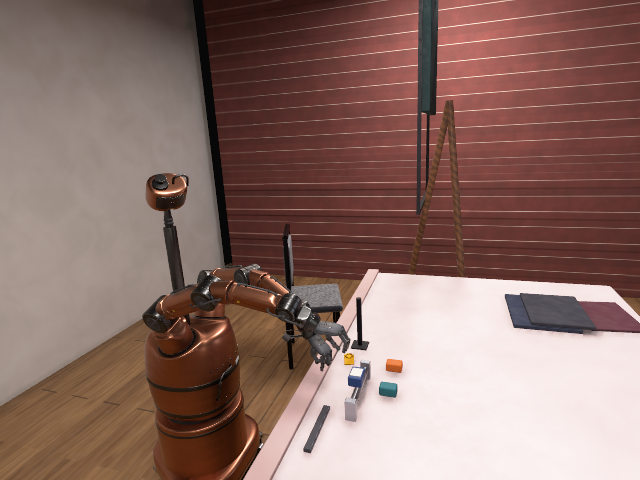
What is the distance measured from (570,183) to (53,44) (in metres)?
4.472

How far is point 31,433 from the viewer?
7.964 feet

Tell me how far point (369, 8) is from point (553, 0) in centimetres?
158.6

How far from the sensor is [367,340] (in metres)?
1.754

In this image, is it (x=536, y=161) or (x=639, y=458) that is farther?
(x=536, y=161)

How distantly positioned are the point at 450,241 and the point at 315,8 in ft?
8.969

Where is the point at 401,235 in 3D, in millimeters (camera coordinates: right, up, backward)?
(884, 49, -4337)

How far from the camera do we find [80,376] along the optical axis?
2999mm

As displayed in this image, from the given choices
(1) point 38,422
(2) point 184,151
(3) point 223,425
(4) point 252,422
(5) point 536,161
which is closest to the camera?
(3) point 223,425

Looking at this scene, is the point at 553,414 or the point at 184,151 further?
the point at 184,151

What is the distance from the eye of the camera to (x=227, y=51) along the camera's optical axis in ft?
14.425

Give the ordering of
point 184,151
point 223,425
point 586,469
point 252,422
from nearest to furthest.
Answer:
point 586,469
point 223,425
point 252,422
point 184,151

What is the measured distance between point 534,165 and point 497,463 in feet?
11.023

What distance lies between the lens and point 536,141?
371.2cm

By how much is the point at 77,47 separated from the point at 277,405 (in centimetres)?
312.3

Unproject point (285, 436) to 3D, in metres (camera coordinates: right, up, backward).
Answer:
(-0.104, -0.590, -1.201)

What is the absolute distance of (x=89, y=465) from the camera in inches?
85.08

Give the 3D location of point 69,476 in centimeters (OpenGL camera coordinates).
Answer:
(-131.3, -124.0, -209.6)

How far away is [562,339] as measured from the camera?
167.8 cm

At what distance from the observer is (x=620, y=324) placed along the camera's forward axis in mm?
1750

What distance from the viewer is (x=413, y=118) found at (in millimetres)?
3988

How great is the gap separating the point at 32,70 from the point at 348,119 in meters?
2.700

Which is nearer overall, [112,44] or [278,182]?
[112,44]
